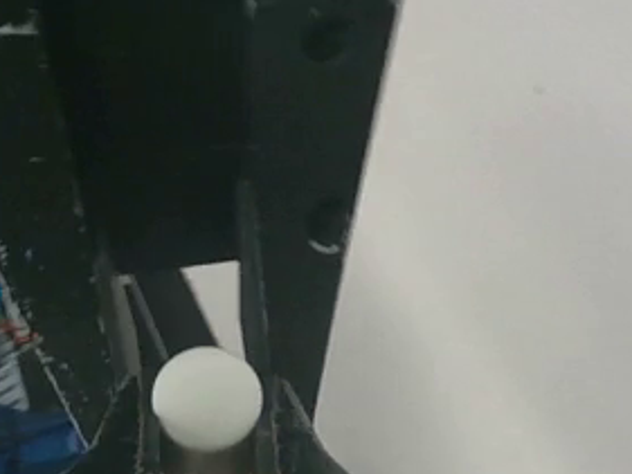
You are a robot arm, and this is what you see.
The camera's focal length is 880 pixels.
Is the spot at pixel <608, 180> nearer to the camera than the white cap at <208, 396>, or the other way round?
The white cap at <208, 396>, by the look of it.
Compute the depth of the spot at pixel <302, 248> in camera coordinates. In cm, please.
The depth is 14.7 centimeters.
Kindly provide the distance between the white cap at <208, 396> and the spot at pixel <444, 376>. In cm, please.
Estimated: 42.3 centimeters.
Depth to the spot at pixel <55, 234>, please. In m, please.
Around 0.136 meters.
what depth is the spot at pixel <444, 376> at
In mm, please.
Around 530 millimeters.
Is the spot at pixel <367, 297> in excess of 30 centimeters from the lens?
Yes
